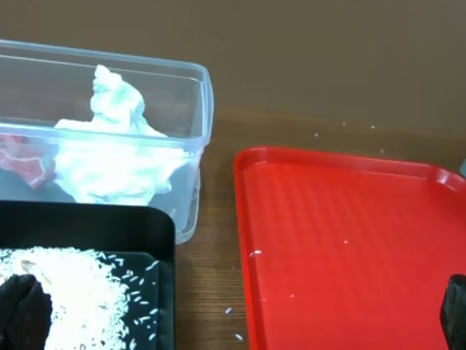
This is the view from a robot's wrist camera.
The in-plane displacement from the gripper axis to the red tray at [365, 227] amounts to 12 cm right and 18 cm down.
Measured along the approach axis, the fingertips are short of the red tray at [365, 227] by 27 cm.
